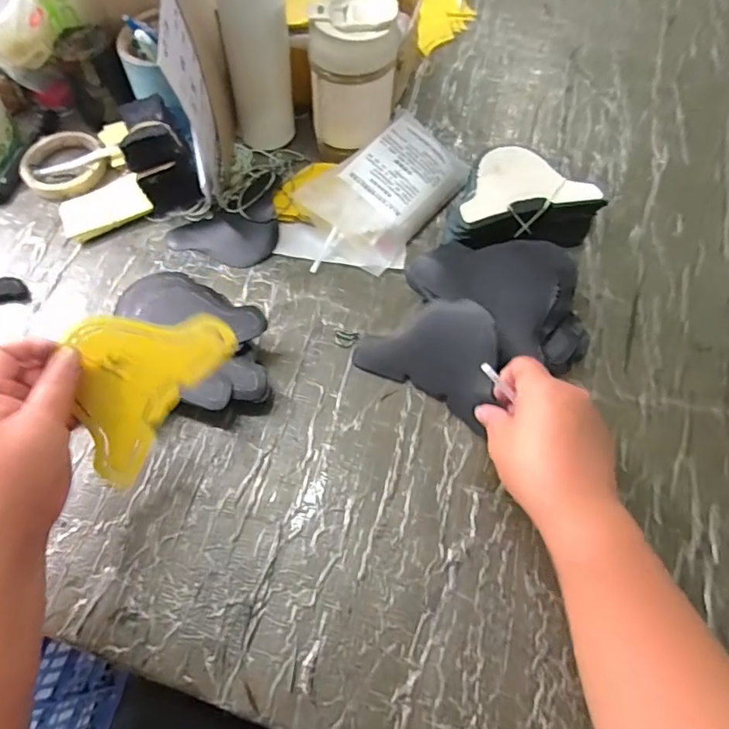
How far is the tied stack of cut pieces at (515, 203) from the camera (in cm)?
50.6
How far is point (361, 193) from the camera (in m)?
0.500
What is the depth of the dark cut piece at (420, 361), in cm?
43.6
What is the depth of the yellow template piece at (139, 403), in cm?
34.9
